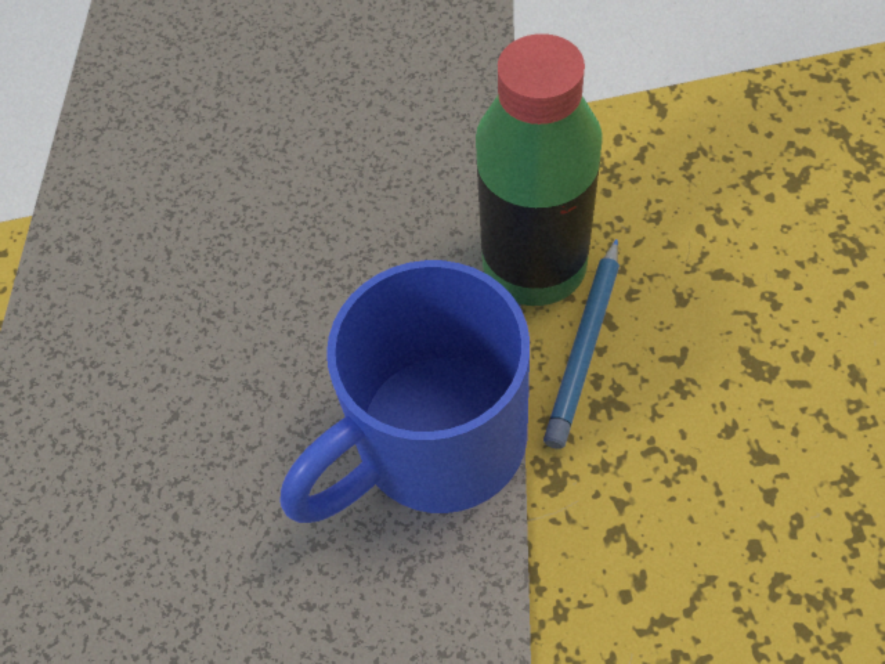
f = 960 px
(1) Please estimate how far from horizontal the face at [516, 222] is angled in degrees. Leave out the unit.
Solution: 90
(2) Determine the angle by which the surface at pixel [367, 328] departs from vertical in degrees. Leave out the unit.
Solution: 0
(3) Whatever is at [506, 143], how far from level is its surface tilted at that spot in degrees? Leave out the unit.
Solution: 66
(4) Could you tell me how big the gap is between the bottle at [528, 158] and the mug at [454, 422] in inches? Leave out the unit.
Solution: 1.3
